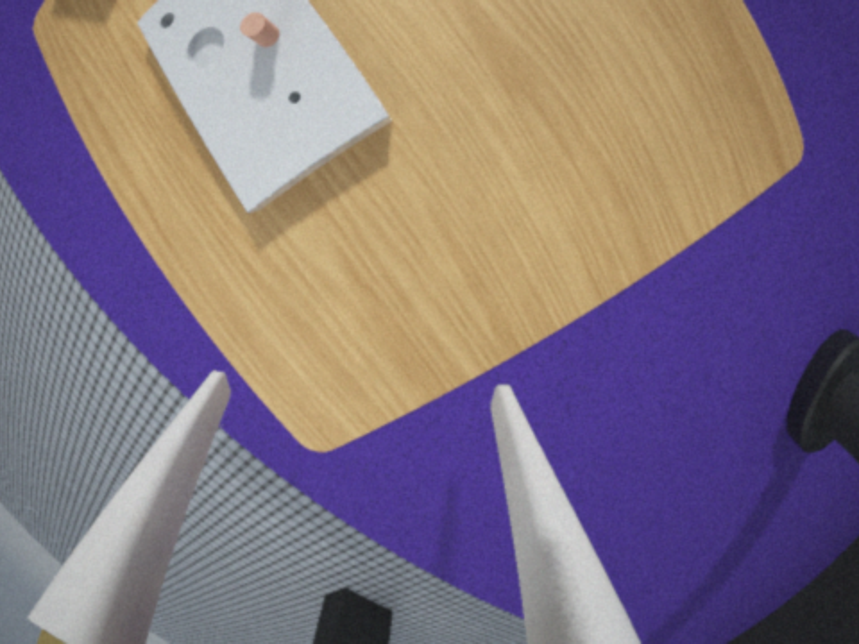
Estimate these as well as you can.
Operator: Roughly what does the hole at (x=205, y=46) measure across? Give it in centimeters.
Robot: 1.8
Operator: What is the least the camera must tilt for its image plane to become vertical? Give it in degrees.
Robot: 69
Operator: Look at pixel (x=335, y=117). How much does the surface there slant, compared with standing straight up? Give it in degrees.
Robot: 90
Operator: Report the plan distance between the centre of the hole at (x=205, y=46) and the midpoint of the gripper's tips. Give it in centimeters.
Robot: 13.5
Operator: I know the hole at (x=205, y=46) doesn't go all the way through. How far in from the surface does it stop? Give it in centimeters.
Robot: 0.5
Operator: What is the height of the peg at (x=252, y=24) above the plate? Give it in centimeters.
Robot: 1.4
